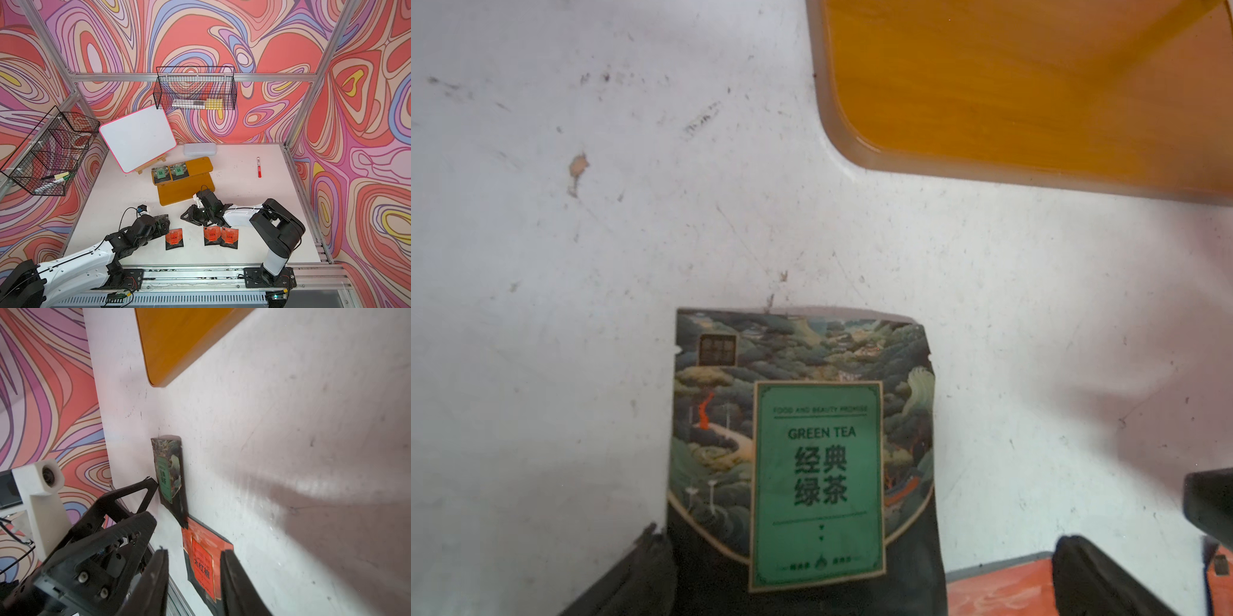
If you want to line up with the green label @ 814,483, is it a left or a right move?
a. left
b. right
a
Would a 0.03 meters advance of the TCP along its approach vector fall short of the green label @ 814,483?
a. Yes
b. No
b
